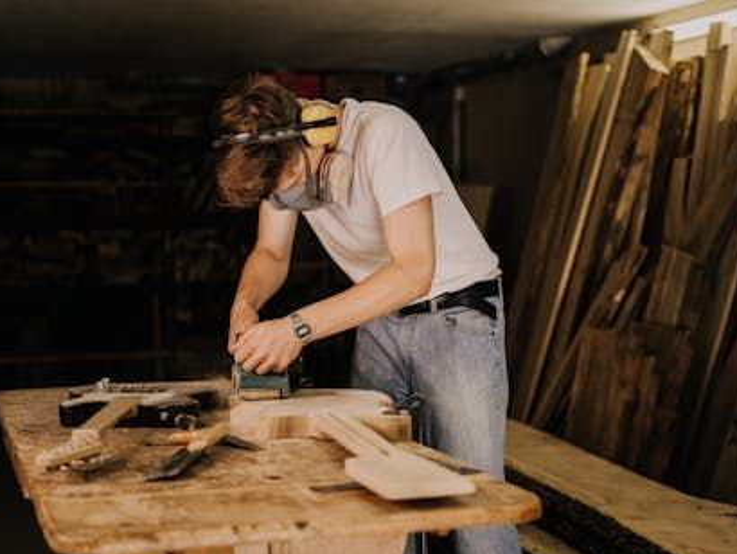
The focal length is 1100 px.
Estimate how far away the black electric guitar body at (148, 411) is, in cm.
253.9
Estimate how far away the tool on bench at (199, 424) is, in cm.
229.3
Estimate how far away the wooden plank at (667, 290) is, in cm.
485.9
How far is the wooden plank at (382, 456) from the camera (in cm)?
189.3
